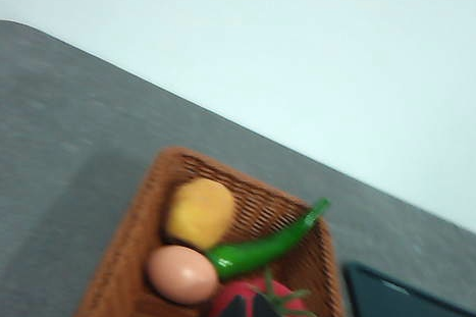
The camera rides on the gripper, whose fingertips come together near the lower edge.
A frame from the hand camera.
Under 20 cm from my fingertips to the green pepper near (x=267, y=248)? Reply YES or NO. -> NO
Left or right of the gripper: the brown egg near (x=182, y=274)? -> left
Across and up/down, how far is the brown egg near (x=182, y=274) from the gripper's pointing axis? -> left 5.2 cm and down 11.1 cm
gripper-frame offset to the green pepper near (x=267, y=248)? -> right 1.7 cm, down 13.2 cm and forward 29.8 cm
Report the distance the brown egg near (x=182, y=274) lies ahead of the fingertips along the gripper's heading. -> 21.0 cm
